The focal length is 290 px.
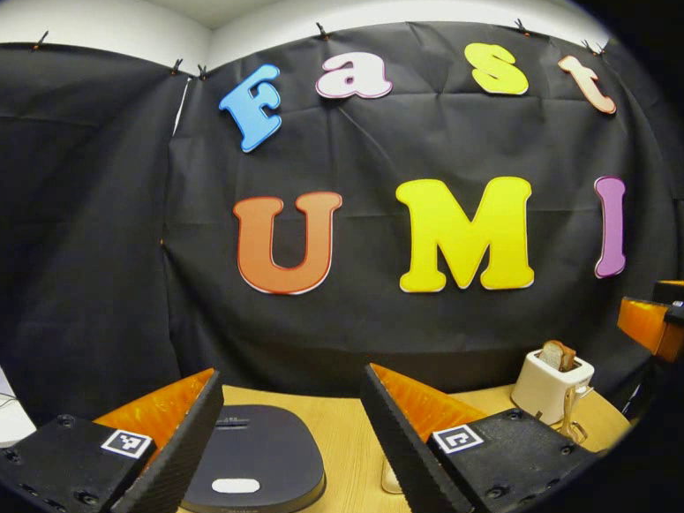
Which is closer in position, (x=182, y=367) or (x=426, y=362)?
(x=426, y=362)

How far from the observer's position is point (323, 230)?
2.247ft

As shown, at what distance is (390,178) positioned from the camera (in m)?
0.629

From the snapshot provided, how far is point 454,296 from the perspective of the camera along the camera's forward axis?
23.53 inches

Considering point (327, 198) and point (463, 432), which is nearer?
point (463, 432)

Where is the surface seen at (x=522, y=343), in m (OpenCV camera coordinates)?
(0.454, 0.237, 0.554)

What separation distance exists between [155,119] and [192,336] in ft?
2.993

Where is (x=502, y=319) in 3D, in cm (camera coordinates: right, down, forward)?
(39.1, 16.6, 57.7)

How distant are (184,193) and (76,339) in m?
0.650

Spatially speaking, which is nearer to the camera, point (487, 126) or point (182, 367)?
point (487, 126)

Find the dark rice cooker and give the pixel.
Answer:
[254,467]

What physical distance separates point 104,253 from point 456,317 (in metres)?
0.980

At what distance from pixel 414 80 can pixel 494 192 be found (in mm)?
407

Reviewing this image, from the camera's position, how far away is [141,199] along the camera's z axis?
28.45 inches

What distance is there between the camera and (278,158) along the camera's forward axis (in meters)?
0.743

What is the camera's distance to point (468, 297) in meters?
0.590

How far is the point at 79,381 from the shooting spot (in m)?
0.477

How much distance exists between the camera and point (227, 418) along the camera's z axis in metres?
0.337
